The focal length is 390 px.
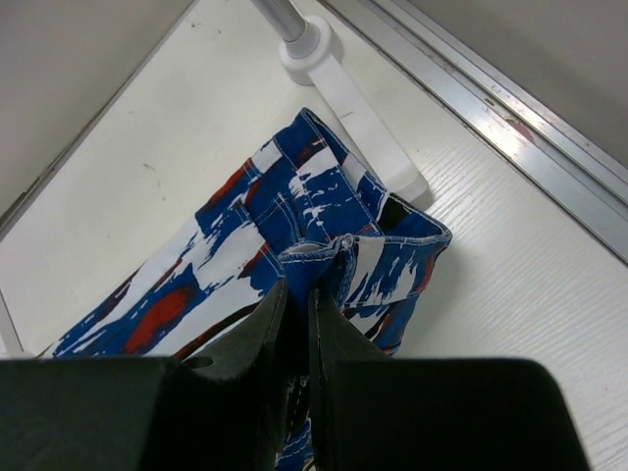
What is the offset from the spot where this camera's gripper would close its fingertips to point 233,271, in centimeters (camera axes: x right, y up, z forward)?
(-7.5, -1.3, 22.8)

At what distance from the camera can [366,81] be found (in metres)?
0.357

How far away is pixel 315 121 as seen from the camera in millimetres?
363

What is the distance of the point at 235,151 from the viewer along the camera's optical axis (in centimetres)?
40.7

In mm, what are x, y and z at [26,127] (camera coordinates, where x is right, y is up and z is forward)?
(-370, 143, 491)

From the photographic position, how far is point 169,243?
420 mm

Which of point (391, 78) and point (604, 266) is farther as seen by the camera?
point (391, 78)

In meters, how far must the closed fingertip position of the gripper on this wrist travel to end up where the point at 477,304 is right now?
0.191

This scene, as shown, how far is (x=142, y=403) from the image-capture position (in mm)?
31

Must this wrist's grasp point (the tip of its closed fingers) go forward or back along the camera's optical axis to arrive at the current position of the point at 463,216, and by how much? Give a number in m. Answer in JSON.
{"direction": "forward", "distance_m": 0.157}

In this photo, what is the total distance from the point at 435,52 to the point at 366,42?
2.76 inches

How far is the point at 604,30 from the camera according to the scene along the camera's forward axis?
0.678 feet

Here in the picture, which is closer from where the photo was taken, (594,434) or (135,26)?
(594,434)

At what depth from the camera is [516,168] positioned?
303 millimetres

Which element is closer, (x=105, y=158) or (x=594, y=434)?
(x=594, y=434)

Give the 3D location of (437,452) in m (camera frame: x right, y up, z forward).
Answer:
(0.009, -0.016, 0.029)

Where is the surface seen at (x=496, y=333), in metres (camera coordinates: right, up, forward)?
(0.131, -0.069, 0.281)

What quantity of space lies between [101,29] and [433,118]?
40.2cm

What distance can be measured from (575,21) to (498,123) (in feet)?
0.320

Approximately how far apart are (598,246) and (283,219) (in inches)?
9.76

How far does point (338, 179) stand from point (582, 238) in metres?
0.189

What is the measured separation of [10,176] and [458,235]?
584 millimetres

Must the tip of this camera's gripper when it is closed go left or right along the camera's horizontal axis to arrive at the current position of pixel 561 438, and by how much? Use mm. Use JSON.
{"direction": "right", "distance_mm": 25}

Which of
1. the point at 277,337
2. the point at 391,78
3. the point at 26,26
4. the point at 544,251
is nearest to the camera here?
the point at 277,337

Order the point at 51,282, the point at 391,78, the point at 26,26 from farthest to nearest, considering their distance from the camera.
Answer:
the point at 51,282
the point at 26,26
the point at 391,78

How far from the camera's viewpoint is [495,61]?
12.10 inches

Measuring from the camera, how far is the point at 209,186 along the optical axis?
1.353ft
